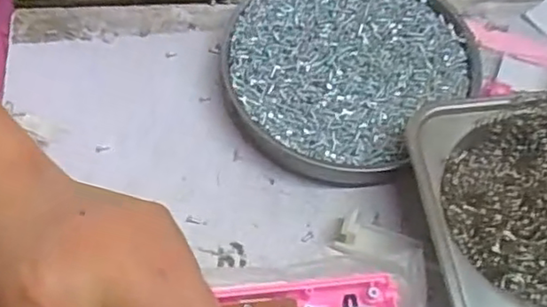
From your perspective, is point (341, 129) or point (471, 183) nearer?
point (471, 183)

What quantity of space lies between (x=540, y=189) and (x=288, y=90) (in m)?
0.134

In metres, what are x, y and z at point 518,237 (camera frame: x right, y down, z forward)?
(0.108, 0.038, 0.291)

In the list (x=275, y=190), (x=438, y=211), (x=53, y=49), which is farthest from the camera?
(x=53, y=49)

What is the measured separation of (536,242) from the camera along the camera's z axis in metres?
0.290

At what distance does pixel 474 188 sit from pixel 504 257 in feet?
0.114

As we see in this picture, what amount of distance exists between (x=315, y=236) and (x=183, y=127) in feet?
0.314

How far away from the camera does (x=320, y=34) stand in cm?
36.8

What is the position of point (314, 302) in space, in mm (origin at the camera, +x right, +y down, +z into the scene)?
(17, 63, 271)

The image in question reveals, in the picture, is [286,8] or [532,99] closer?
[532,99]

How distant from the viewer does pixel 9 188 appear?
0.781 ft

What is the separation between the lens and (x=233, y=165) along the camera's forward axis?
346mm

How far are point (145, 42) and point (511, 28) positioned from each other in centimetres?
22.1

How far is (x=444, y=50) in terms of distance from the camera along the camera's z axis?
1.194 ft

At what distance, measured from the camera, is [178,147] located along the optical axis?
35.0 centimetres

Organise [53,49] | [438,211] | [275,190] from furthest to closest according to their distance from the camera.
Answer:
[53,49] → [275,190] → [438,211]

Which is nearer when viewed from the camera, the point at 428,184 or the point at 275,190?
the point at 428,184

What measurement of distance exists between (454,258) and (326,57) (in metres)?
0.135

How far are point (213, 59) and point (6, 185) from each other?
170mm

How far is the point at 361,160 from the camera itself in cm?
33.4

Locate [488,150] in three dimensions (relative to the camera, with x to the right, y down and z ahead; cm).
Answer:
(10.2, -0.1, 31.4)

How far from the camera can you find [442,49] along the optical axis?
364 mm

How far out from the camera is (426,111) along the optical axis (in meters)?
0.319
